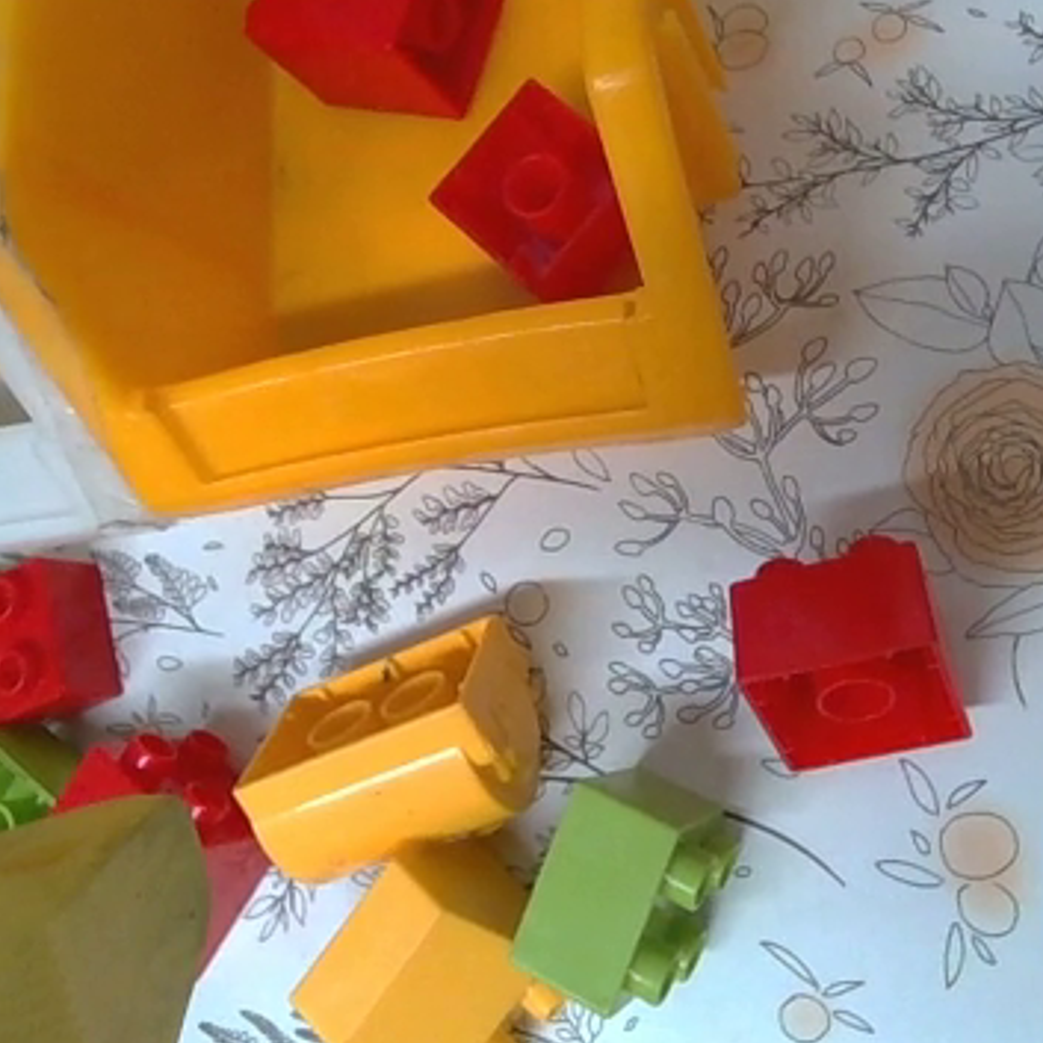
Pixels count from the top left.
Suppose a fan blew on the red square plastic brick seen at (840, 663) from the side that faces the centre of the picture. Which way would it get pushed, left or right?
right
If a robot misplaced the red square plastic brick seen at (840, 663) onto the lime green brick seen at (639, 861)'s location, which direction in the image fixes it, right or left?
right
